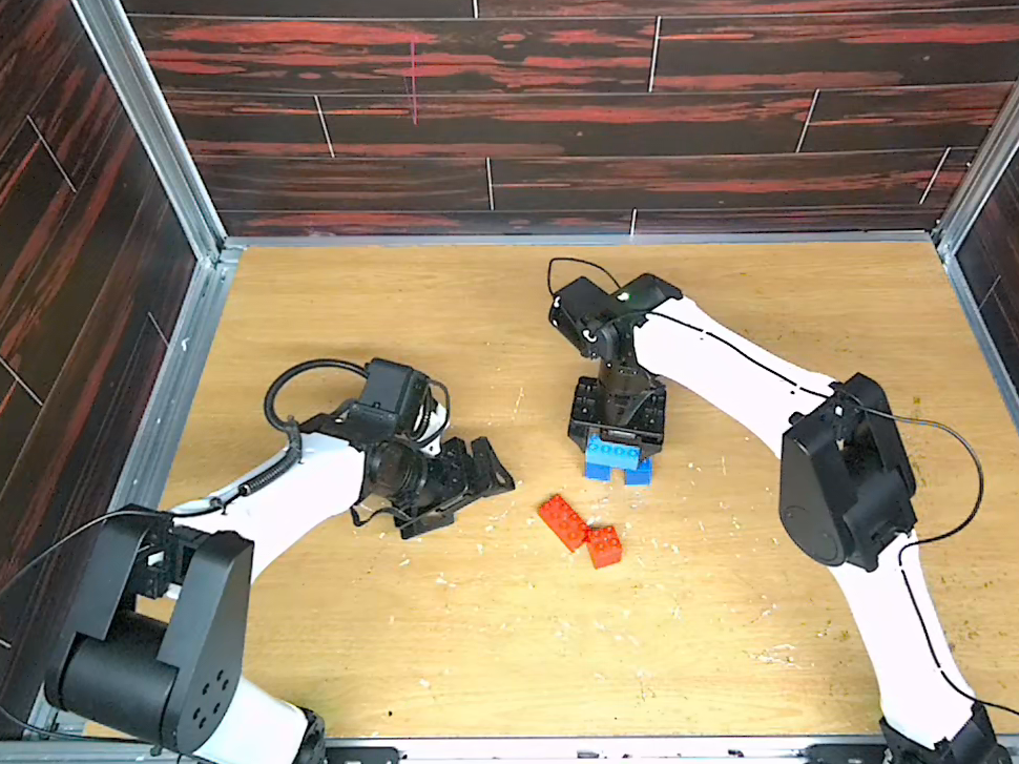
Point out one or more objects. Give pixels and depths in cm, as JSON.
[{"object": "red 2x2 brick", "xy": [606, 546], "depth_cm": 87.4}, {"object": "red 2x4 brick", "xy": [567, 527], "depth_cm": 91.0}]
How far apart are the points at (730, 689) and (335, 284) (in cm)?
77.0
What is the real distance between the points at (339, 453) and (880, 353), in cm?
79.4
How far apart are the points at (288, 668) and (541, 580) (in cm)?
29.0
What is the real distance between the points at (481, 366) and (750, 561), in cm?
43.0
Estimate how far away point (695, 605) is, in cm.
87.1
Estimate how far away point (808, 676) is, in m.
0.824
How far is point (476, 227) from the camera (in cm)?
124.6
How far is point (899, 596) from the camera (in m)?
0.606
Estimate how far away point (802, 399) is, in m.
0.590
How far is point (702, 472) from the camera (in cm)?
97.0
